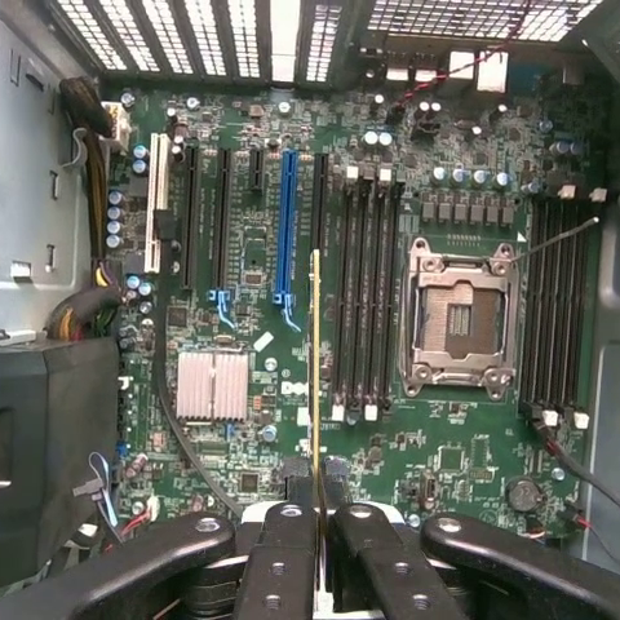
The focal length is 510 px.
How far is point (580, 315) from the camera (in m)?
0.332
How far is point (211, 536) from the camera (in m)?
0.096
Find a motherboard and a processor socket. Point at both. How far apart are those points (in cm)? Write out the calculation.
Motherboard: pixel (417, 194), depth ≈ 32.8 cm
Processor socket: pixel (459, 300), depth ≈ 32.9 cm
Offset across the image ≈ 7.4 cm
Depth offset = 32.9 - 32.8 = 0.1 cm
Distance = √(offset across the image² + depth offset²) = √(7.4² + 0.1²) = 7.4 cm
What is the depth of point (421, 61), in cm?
31.1
